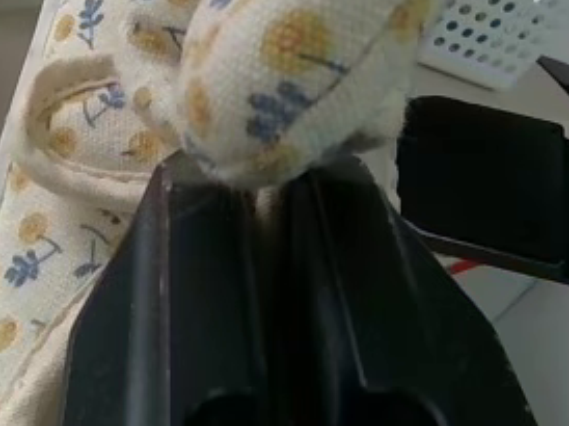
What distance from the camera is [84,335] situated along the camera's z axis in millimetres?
67

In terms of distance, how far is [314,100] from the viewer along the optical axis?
0.203 feet

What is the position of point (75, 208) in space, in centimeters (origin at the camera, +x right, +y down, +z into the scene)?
(-2.9, -0.1, 11.0)

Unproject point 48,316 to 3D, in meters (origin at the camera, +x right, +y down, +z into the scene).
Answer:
(-0.031, 0.014, 0.107)

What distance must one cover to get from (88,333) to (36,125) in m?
0.051

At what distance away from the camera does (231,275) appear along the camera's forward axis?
0.219 ft

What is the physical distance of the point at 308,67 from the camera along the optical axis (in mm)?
60

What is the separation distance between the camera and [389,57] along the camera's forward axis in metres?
0.063

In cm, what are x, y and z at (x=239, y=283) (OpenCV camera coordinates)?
(-0.4, 0.6, 6.6)

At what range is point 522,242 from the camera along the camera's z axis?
0.142 metres

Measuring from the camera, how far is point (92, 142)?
106 millimetres

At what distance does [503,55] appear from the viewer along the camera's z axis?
519 mm

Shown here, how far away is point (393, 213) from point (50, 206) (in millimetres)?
55

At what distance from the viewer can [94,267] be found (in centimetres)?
10.9
